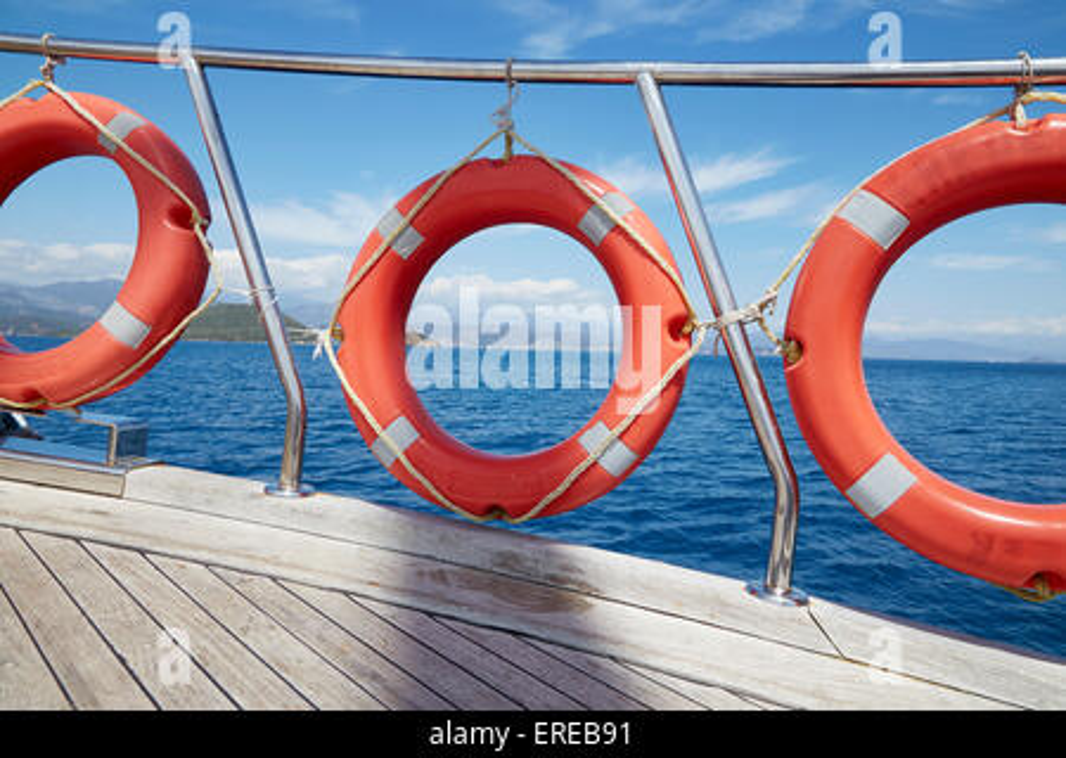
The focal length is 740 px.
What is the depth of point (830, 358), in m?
1.359
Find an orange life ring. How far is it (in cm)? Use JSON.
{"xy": [401, 285], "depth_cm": 167.1}
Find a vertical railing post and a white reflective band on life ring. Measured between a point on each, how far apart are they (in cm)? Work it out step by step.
Vertical railing post: pixel (737, 351), depth ≈ 137.6 cm
White reflective band on life ring: pixel (882, 486), depth ≈ 133.5 cm
Offset in the image plane ≈ 35.1 cm
Depth offset = 137.6 − 133.5 = 4.1 cm
Distance = √(offset in the image plane² + depth offset²) = √(35.1² + 4.1²) = 35.3 cm
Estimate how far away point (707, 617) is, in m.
1.298
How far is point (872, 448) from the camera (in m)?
1.340
